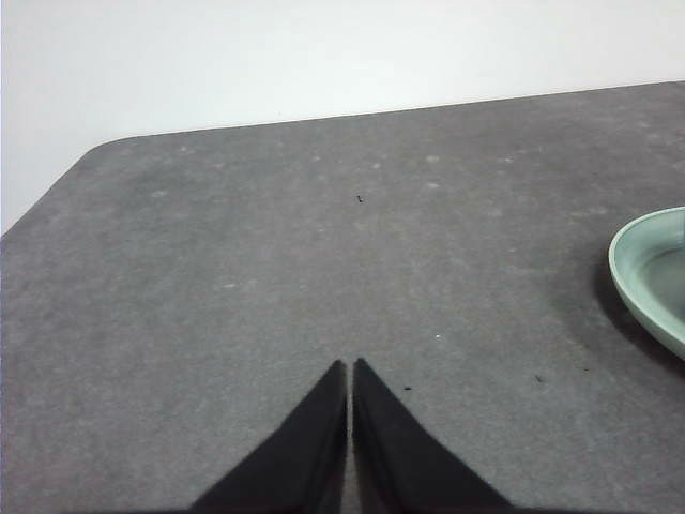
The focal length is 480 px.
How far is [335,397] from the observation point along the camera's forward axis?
100 mm

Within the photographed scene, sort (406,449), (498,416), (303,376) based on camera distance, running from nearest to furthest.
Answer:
1. (406,449)
2. (498,416)
3. (303,376)

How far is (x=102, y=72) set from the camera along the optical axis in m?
0.626

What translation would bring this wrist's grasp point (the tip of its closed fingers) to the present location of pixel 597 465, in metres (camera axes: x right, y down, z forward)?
(0.112, 0.066, 0.101)

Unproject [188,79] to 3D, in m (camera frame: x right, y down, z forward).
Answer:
(-0.212, -0.234, 0.643)

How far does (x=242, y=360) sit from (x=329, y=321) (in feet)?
0.200

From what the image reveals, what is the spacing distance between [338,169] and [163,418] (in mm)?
342

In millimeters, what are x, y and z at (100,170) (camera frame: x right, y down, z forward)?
(-300, -104, 585)

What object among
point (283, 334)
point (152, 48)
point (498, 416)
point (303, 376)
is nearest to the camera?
point (498, 416)

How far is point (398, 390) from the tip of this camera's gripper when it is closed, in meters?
0.154

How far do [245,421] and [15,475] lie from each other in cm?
11.3

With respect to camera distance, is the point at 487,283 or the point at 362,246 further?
the point at 362,246

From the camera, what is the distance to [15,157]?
66.6 centimetres

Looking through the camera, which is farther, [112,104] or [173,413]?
[112,104]

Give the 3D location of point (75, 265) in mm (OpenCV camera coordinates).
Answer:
(-226, 6, 402)

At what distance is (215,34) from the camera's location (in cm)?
61.9

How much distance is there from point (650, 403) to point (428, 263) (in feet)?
0.550

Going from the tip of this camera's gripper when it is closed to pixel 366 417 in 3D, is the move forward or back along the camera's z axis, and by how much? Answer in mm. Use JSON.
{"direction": "back", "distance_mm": 30}

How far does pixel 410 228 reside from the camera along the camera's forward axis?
1.372ft

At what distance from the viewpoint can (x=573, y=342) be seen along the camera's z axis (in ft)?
0.953

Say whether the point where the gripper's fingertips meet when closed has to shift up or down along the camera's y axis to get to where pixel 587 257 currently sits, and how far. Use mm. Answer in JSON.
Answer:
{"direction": "up", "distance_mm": 30}

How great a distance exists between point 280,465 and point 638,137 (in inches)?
23.95

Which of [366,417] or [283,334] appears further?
[283,334]

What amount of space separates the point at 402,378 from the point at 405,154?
344 millimetres

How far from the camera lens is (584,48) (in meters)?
0.685

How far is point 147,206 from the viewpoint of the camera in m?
0.489

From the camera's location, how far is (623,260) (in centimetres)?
32.5
